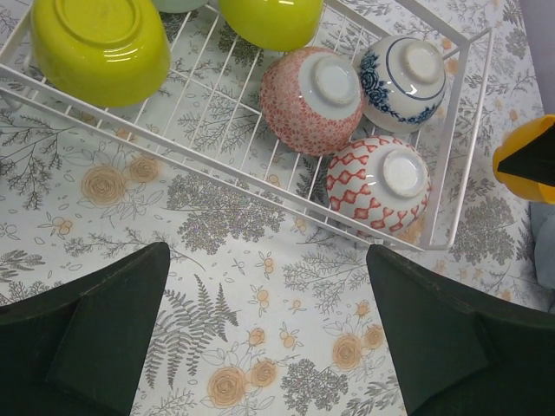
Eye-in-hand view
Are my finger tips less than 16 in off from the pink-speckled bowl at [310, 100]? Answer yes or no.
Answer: Yes
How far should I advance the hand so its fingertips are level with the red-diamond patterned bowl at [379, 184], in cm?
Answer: 14.8 cm along the approach axis.
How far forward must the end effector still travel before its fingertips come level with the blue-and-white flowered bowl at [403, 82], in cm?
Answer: Close to 25.4 cm.
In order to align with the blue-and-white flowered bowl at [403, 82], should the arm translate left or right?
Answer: Right, I think.
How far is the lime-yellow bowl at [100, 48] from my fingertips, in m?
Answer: Around 0.218 m to the lime-yellow bowl at [100, 48].
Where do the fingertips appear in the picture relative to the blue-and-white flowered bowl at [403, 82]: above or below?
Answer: The fingertips appear below the blue-and-white flowered bowl at [403, 82] in the picture.
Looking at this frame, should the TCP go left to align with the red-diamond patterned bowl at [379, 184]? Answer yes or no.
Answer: No
